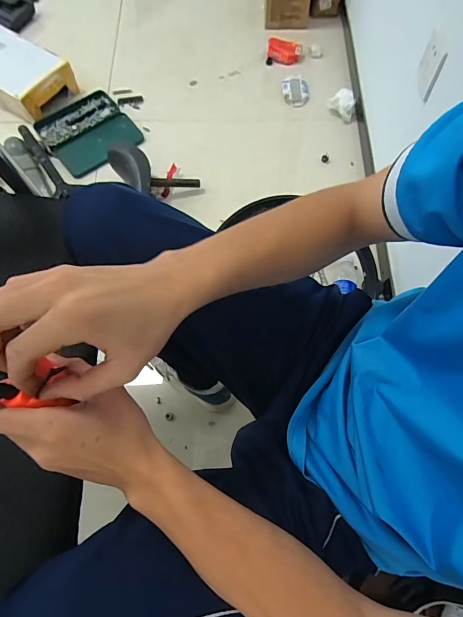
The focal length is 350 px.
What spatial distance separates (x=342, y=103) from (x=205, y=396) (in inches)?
38.23

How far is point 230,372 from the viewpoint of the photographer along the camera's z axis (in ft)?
1.446

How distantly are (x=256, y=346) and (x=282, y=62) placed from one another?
1.214 meters

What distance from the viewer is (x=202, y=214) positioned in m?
1.104

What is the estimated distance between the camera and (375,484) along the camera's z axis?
0.310 metres

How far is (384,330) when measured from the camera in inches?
15.57

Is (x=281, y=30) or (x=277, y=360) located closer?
(x=277, y=360)

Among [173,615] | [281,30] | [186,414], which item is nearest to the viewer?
[173,615]

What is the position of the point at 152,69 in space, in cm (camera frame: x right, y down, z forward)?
(-24.7, -73.3, 134.6)

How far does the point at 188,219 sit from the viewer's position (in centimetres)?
42.8

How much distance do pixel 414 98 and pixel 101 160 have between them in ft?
2.768

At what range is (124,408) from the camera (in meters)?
0.278

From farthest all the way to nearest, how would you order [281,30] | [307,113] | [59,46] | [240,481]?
[59,46] > [281,30] > [307,113] > [240,481]

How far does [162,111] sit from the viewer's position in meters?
1.251

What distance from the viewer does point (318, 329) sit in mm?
444

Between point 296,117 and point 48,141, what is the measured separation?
748mm

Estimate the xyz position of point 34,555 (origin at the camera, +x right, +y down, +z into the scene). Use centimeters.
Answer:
(-19.7, 25.1, 31.2)

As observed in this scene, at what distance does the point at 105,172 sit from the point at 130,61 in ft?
1.485

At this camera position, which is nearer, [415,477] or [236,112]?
[415,477]

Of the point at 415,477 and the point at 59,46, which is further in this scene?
the point at 59,46

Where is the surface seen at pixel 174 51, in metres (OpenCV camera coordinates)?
(-0.180, -0.826, 1.413)

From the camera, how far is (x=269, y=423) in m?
0.433

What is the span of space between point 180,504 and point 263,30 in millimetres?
1593
